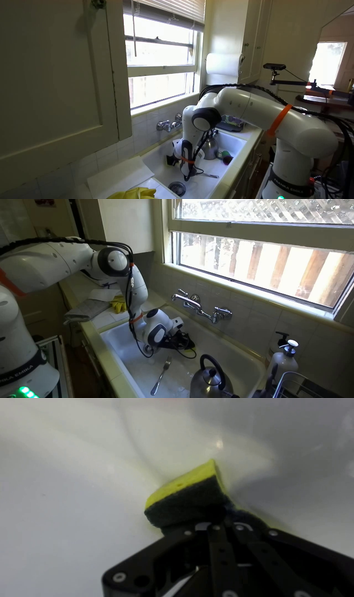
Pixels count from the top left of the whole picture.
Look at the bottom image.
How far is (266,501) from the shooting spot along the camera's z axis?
0.508 feet

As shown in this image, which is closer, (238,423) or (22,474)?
(238,423)

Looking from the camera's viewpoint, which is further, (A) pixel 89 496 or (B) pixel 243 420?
(A) pixel 89 496

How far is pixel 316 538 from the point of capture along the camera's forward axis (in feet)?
0.52

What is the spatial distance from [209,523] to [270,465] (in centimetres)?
5.6

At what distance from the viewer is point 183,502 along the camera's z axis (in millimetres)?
152

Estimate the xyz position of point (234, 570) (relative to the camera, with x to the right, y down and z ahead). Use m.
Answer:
(0.023, 0.029, 0.082)

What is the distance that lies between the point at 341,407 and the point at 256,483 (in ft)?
0.21

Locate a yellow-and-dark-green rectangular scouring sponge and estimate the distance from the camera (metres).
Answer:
(186, 499), 0.150 metres

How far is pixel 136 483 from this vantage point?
0.19 m

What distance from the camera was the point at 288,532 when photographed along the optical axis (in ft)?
0.54

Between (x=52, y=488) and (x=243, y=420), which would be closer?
(x=243, y=420)

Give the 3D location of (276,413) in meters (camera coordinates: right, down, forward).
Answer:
(0.055, -0.048, 0.114)

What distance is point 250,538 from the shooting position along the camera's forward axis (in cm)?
11.5

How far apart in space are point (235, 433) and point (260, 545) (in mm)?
72

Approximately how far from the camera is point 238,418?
4.88 inches

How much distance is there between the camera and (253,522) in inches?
6.12

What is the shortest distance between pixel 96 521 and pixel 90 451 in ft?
0.23
